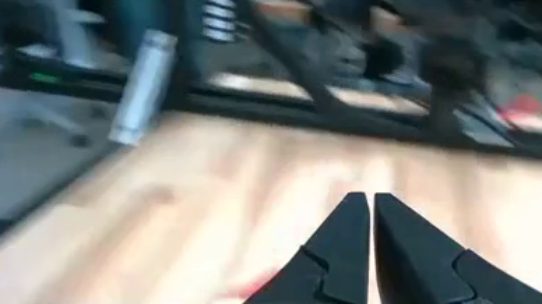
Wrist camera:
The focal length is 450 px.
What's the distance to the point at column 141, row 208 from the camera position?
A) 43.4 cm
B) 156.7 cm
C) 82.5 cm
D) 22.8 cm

A

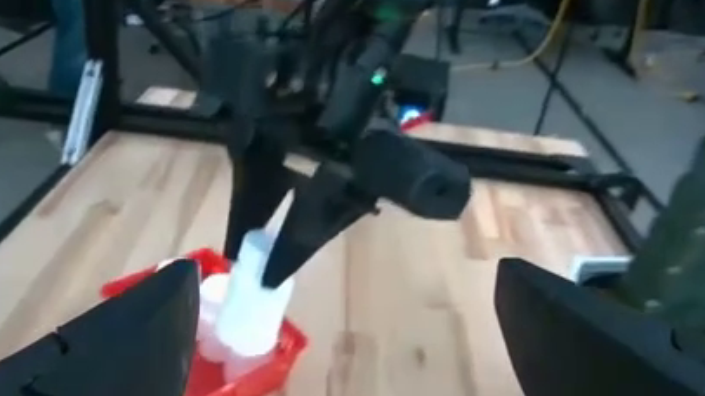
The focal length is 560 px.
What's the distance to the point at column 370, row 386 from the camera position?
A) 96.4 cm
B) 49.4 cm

B

